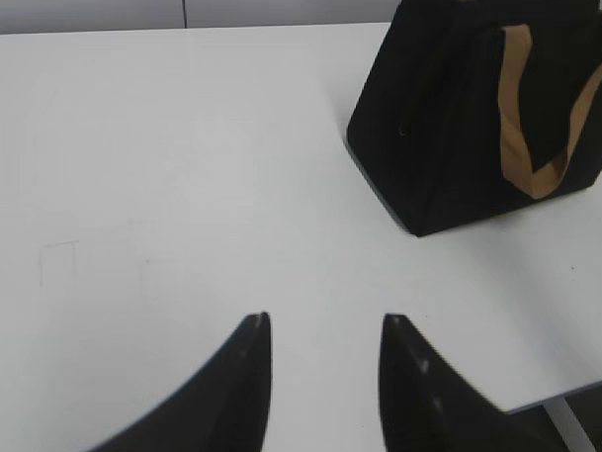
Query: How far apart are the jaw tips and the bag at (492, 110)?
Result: Around 0.310 m to the bag at (492, 110).
